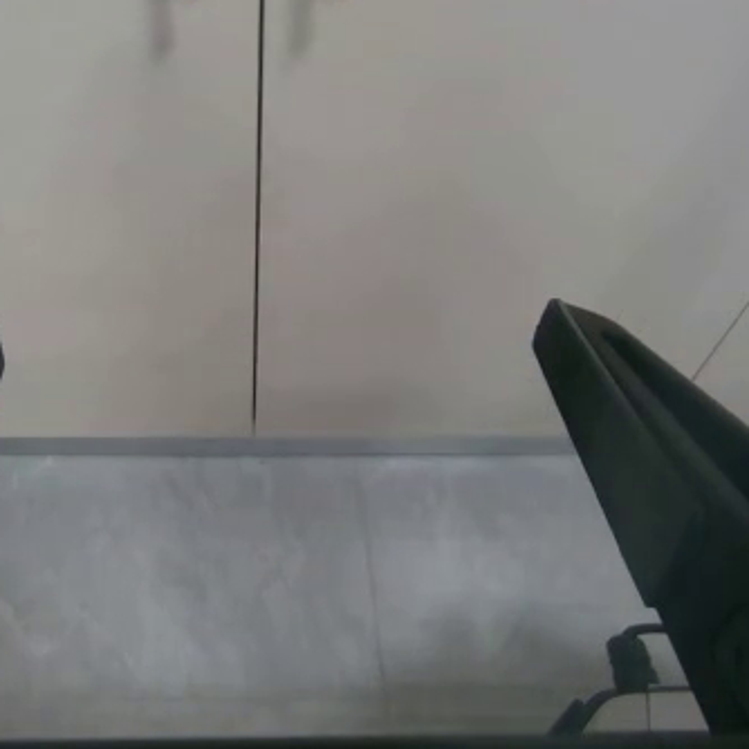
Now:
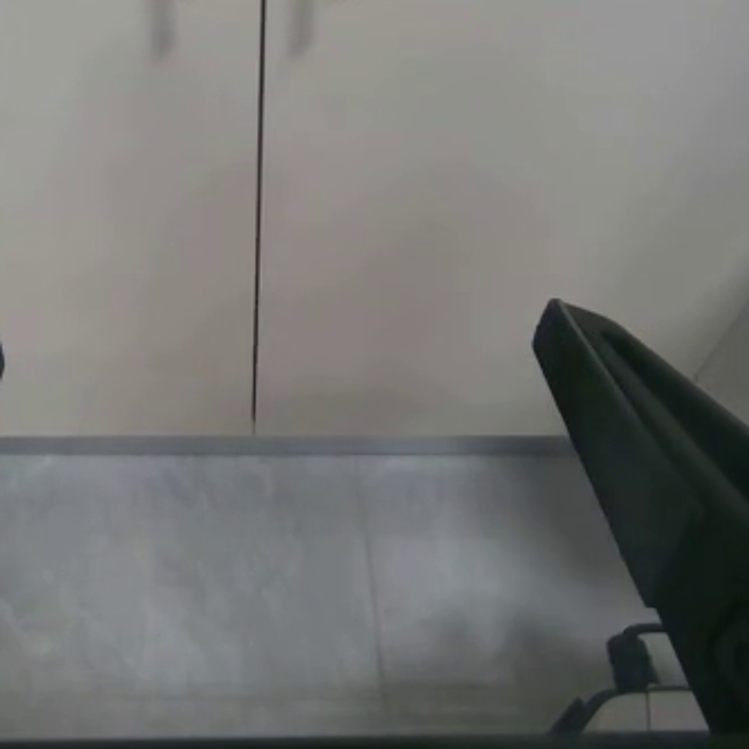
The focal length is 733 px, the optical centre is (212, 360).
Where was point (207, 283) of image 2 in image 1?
[207, 285]
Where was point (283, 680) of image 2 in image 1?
[283, 681]
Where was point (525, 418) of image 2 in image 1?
[525, 418]
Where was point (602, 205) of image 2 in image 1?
[600, 206]
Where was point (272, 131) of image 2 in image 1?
[271, 133]
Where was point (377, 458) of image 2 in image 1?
[377, 459]
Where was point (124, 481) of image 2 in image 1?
[124, 482]
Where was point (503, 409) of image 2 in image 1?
[502, 409]
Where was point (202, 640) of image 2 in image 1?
[203, 641]
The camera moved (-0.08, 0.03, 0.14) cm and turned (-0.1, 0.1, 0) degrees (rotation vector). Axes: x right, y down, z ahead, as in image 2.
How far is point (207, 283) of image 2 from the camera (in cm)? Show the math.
Match in image 1: (207, 285)
Lens distortion: small
Without the rotation = (207, 285) rotated by (0.1, -0.1, 0) degrees = (206, 284)
Parallax in x = 206 − 207 = -1 px, too small to triangulate
Depth by eye ≈ 55.2 cm
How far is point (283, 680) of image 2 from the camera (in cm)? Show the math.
Match in image 1: (283, 681)
Lens distortion: small
Without the rotation = (283, 681) rotated by (0.1, -0.1, 0) degrees = (282, 679)
Parallax in x = 282 − 283 = -1 px, too small to triangulate
Depth by eye ≈ 65.1 cm
